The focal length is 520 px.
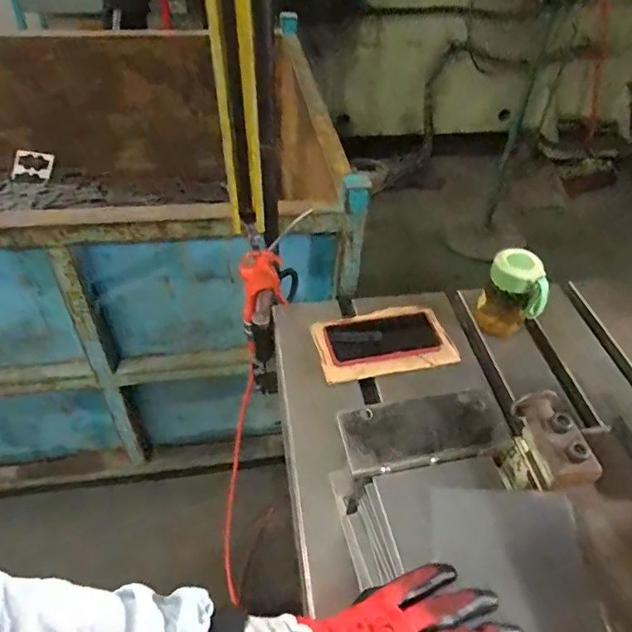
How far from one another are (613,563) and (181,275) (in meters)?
0.975

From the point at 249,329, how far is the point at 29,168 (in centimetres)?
147.6

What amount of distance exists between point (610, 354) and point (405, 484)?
44.0 cm

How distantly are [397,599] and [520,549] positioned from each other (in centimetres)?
12.3

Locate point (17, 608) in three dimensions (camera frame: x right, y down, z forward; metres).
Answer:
(-0.176, 0.172, 0.305)

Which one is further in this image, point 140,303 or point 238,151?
point 140,303

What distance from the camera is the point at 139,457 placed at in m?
1.578

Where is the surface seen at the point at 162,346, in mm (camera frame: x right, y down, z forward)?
(-379, 75, 1277)

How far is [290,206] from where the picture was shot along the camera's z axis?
1.012 m

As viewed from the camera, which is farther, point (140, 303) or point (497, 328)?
point (140, 303)

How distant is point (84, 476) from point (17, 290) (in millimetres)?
754

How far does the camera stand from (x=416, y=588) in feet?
1.316

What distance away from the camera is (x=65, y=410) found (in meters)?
1.334

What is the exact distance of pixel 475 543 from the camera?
44.3 cm

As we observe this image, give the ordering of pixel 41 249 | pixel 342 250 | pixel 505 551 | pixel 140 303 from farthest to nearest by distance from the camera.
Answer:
pixel 140 303, pixel 342 250, pixel 41 249, pixel 505 551

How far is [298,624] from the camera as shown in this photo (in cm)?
35.7

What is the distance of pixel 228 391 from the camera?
4.607 ft

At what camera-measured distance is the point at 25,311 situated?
3.625ft

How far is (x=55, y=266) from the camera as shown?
3.291ft

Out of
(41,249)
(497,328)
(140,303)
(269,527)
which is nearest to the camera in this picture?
(497,328)

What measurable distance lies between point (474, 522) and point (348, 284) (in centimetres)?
72.2

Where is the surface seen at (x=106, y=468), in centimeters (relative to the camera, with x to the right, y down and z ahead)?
(-63.6, 46.2, 157.3)
